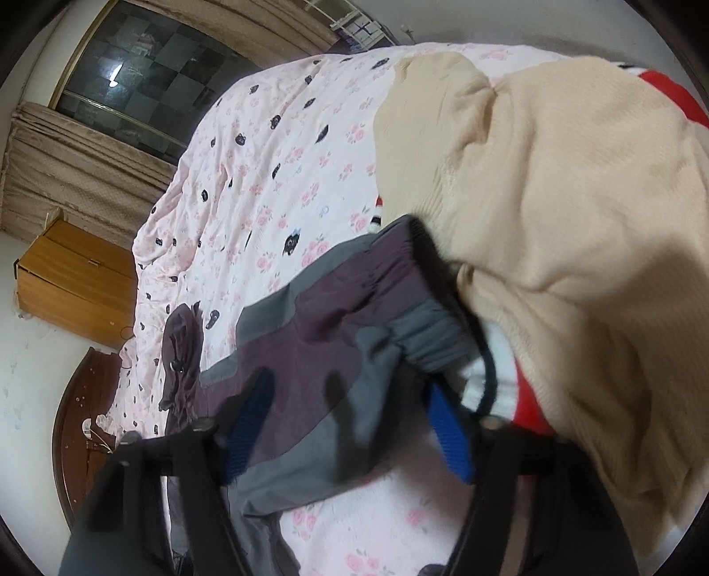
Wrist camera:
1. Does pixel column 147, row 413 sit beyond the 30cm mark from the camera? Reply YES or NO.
YES.
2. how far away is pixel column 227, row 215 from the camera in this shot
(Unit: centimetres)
It's 49.3cm away.
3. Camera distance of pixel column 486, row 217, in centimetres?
Pixel column 486, row 217 sits about 8.3cm away.
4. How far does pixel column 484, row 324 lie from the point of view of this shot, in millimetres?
Approximately 103mm.
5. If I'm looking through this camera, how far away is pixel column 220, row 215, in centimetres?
Depth: 53.8cm.
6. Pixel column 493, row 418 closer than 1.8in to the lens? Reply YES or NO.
NO.
